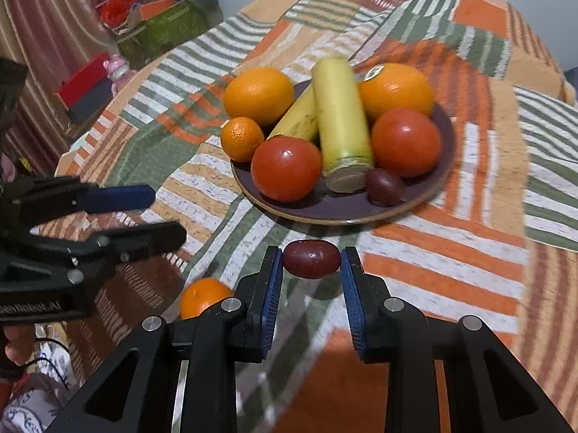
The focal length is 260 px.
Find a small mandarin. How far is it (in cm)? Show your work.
Position in the image: (242, 139)
Edges: (228, 156), (252, 120)
Size in the image = √((252 − 228)² + (156 − 120)²) = 43 px
Actual size ≈ 3.4 cm
Distance from the camera = focal length × actual size / size in the image = 260 × 3.4 / 43 = 20.6 cm
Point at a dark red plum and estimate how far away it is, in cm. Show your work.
Position in the image: (385, 181)
Edges: (365, 187), (405, 187)
Size in the image = 405 − 365 = 40 px
Actual size ≈ 2.6 cm
Distance from the camera = focal length × actual size / size in the image = 260 × 2.6 / 40 = 16.9 cm
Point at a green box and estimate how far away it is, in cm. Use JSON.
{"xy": [164, 28], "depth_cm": 107.1}
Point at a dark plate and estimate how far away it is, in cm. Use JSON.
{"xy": [440, 182], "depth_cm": 16.1}
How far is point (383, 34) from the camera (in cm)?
33.9
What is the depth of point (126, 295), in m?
0.150
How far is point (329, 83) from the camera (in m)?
0.190
